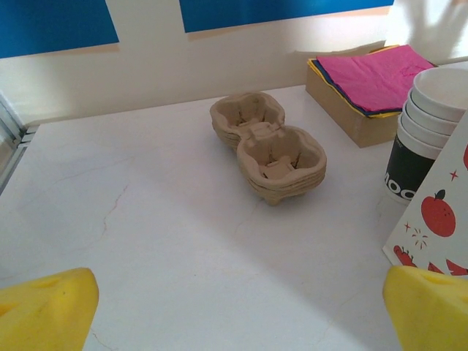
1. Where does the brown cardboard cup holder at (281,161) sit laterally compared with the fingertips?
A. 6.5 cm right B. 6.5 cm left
A
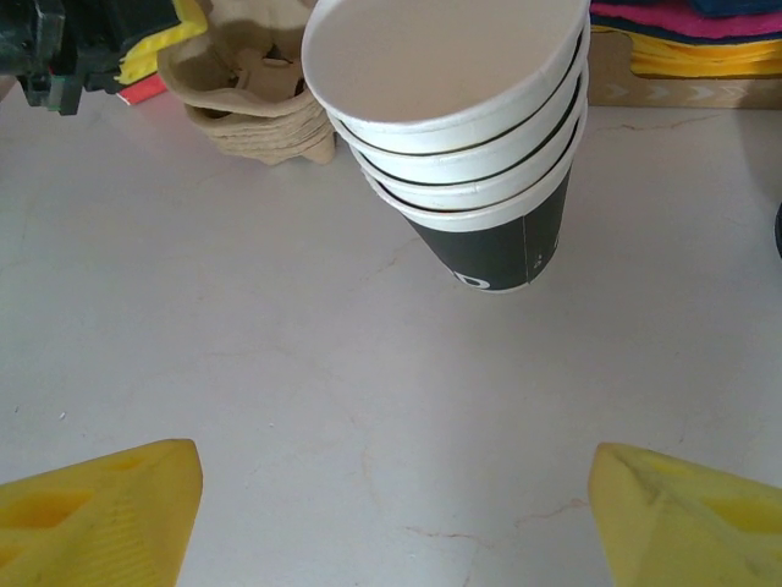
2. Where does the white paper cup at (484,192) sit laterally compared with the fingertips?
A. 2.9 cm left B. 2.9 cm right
B
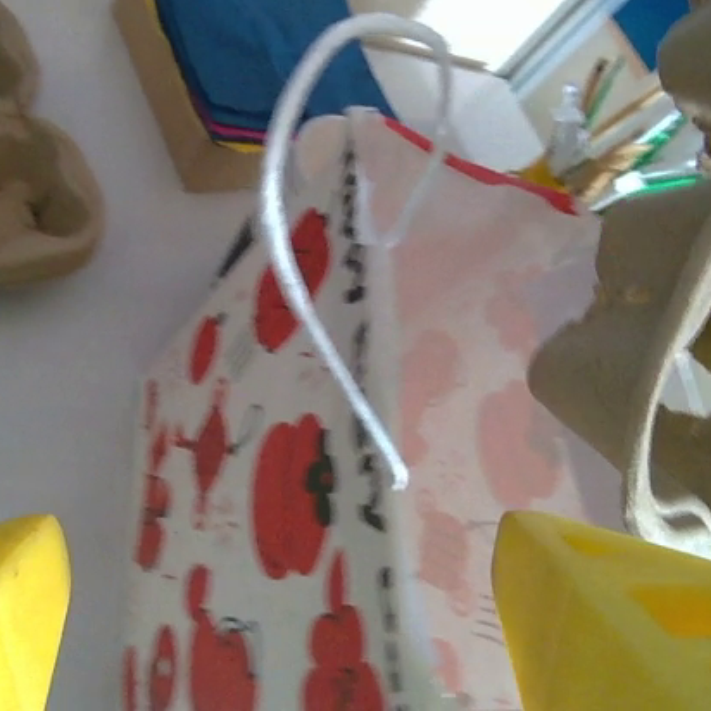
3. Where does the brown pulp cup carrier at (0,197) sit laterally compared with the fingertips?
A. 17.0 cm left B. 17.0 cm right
A
